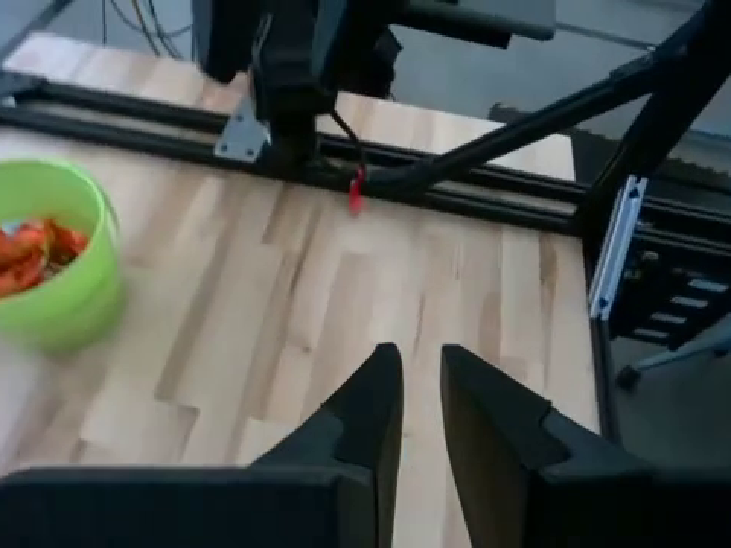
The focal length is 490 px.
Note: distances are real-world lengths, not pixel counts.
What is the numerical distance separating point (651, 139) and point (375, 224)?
291 millimetres

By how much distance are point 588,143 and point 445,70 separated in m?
1.65

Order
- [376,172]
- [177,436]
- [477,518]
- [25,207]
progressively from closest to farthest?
[477,518] < [177,436] < [25,207] < [376,172]

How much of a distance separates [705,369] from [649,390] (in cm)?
21.3

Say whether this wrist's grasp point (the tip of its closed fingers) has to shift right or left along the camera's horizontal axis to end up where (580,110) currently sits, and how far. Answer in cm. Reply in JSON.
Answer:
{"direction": "right", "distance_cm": 18.6}

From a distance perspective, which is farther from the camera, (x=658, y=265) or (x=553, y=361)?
(x=658, y=265)

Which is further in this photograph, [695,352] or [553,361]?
[695,352]

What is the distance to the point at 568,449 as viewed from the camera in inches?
2.39

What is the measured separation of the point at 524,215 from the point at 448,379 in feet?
1.71

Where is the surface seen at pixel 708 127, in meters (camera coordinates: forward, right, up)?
(2.229, 1.590, 0.681)

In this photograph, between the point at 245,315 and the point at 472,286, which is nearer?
the point at 245,315

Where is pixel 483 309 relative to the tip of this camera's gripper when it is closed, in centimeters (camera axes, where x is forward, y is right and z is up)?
(41.0, 11.2, -1.8)

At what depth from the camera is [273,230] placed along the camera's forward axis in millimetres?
550

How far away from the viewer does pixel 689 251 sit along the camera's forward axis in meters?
0.57

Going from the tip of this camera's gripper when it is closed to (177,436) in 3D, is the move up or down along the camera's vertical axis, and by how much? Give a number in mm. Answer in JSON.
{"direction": "down", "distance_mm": 117}

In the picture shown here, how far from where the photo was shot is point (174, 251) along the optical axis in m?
0.52

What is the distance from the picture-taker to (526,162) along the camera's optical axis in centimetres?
63.7

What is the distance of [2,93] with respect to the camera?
0.60 metres

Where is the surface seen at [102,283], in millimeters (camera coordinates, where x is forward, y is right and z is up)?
(409, -216, -8)

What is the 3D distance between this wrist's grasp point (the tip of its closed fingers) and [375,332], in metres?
0.38

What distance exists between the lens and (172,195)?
1.848 ft

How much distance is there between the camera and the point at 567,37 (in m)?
2.47

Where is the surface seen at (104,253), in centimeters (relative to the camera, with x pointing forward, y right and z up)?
(39.5, -20.7, 1.6)

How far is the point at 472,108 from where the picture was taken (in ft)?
6.79

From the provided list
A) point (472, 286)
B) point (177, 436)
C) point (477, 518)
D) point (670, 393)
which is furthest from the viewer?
point (670, 393)

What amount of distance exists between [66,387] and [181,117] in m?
0.34

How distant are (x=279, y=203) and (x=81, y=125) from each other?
25.7 cm
